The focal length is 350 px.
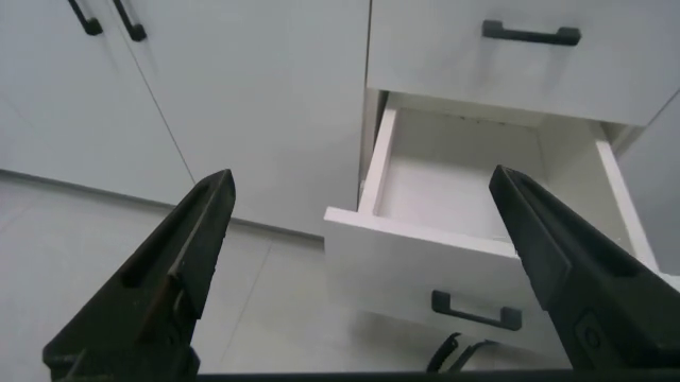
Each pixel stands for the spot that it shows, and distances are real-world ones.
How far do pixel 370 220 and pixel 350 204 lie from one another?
1.237 feet

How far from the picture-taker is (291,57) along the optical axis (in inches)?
20.39

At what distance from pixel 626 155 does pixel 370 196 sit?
0.39 m

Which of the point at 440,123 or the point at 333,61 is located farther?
the point at 440,123

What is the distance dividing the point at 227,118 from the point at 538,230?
24.17 inches

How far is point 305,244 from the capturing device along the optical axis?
98.4cm

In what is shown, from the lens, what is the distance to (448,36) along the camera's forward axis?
1.446 ft

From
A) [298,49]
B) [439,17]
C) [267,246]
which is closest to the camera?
[439,17]

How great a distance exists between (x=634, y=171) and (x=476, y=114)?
299mm

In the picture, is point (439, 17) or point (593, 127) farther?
point (593, 127)

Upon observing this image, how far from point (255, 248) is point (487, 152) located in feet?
2.09

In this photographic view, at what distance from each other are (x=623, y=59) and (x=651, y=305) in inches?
18.53

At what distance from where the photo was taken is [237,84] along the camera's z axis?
578 mm

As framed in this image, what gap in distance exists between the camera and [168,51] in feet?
1.84

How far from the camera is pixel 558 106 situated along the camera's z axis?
47.5cm

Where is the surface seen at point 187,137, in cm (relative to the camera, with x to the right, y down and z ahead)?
(-29.8, -11.1, 70.8)

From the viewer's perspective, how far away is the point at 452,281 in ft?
1.31

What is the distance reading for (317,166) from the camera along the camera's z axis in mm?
681

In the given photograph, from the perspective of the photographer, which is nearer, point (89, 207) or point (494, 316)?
point (494, 316)

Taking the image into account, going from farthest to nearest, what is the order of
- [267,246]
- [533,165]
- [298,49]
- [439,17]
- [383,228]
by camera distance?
[267,246] → [533,165] → [298,49] → [439,17] → [383,228]

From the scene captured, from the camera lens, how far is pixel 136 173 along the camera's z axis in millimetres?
855

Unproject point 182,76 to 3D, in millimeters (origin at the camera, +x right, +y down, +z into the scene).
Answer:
(-258, -194, 593)

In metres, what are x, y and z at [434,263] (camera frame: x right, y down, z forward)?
(0.105, 0.076, 0.380)
